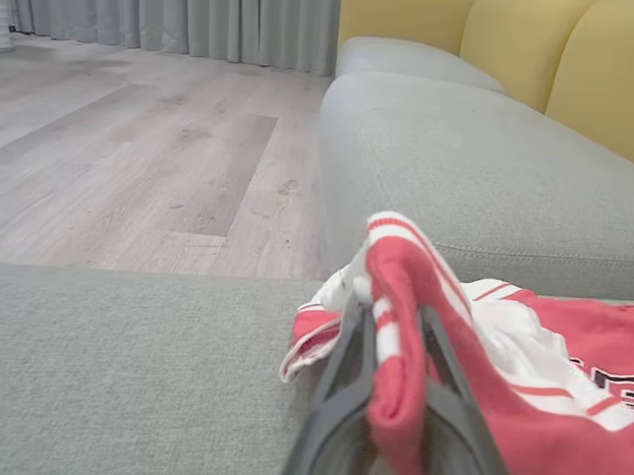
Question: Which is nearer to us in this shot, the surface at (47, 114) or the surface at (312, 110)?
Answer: The surface at (47, 114).

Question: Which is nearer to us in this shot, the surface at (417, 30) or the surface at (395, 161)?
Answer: The surface at (395, 161).

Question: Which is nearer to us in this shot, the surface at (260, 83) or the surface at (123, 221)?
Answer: The surface at (123, 221).

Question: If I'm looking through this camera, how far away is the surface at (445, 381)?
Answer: 0.08 m.

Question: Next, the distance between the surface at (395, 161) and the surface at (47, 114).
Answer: 1.64 m.

